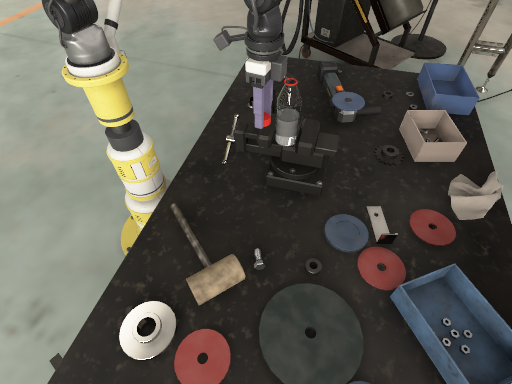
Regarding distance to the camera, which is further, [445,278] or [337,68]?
[337,68]

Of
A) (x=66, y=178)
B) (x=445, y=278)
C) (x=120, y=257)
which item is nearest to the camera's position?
(x=445, y=278)

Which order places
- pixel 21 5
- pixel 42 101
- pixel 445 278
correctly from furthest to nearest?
pixel 21 5
pixel 42 101
pixel 445 278

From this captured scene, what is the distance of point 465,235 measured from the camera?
81.0cm

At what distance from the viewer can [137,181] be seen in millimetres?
1117

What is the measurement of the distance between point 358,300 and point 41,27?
4008 mm

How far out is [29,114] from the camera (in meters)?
2.19

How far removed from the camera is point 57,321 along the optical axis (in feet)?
4.13

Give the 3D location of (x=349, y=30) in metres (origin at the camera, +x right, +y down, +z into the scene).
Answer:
(0.742, -1.281, 2.420)

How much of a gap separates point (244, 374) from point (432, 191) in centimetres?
72.5

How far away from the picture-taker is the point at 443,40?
2892 mm

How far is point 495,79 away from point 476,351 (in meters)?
2.63

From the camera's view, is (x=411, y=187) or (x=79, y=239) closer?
(x=411, y=187)

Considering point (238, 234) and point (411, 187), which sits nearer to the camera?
point (238, 234)

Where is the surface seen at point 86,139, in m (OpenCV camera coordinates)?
(-1.114, -0.345, 2.006)

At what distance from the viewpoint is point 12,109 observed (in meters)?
2.23

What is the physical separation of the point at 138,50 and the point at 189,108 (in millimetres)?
1101

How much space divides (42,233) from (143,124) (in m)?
0.93

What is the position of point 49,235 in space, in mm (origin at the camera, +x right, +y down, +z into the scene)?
(-1035, 218, 1529)

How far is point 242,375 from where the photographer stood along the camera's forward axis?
606 mm

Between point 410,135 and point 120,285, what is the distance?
3.204 feet

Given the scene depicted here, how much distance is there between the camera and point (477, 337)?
64.4cm

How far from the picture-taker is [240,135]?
880 millimetres
